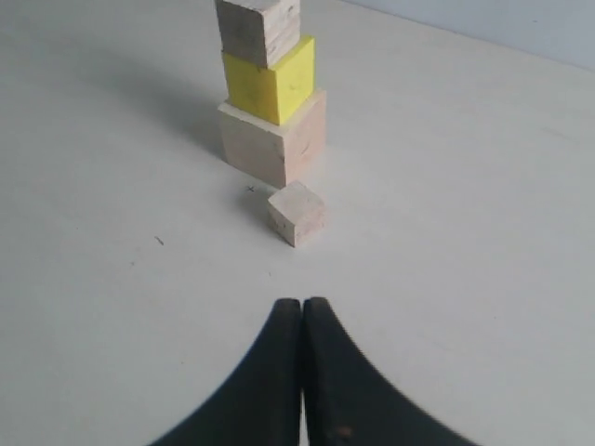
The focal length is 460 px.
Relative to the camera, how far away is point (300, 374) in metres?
0.100

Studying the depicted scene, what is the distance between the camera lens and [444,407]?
0.347m

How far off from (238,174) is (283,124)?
0.096 meters

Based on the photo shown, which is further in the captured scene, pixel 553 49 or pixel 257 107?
pixel 553 49

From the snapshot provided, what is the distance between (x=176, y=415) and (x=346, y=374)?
1.040ft

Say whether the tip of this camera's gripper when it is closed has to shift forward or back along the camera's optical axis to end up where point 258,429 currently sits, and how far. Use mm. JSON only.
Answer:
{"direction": "back", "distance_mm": 56}

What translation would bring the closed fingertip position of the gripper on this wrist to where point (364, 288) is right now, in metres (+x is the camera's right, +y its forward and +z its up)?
(0.060, 0.290, -0.041)

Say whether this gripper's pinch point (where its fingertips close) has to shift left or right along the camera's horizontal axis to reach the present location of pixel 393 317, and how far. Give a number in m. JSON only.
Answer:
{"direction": "right", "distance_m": 0.082}

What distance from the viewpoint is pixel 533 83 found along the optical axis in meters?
0.572

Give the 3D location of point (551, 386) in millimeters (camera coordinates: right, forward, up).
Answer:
(195, 352, -138)

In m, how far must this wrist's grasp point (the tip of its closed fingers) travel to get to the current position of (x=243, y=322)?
0.287

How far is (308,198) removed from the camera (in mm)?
425

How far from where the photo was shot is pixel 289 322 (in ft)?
0.330

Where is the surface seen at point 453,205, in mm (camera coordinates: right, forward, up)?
(158, 462, -1)

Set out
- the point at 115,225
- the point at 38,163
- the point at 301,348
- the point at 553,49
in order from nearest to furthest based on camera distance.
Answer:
the point at 301,348, the point at 115,225, the point at 38,163, the point at 553,49

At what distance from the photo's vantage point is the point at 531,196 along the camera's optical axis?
46.5 cm

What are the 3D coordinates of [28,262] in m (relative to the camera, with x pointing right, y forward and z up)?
(-0.255, 0.441, -0.055)

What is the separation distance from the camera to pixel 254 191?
48.4 centimetres

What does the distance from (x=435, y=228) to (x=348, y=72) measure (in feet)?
0.856

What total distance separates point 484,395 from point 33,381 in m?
0.354

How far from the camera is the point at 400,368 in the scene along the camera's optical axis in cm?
36.6

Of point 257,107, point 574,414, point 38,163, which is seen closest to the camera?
point 574,414

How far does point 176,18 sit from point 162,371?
538mm

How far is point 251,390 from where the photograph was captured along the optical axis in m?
0.076

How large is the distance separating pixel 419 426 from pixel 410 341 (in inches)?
13.12

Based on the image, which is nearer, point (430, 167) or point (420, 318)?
point (420, 318)

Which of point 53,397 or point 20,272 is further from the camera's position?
point 20,272
